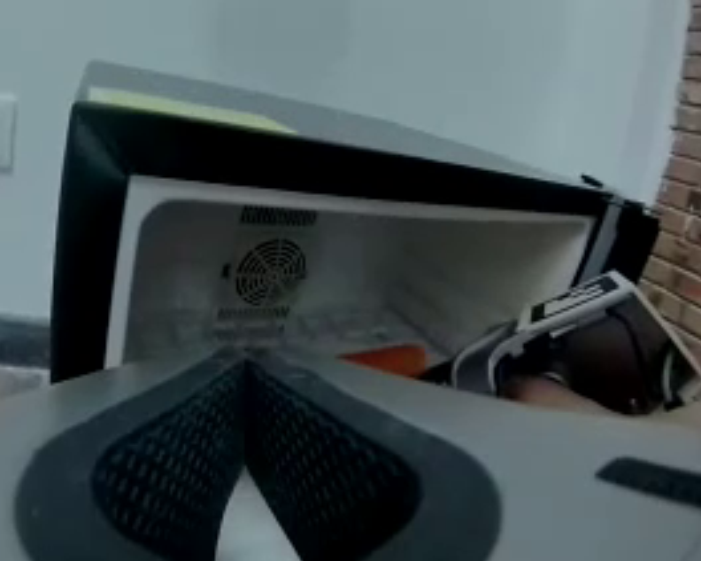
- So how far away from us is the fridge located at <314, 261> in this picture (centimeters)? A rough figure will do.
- About 46cm
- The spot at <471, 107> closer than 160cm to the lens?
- Yep
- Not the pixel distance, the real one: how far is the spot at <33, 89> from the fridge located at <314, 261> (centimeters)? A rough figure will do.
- About 40cm
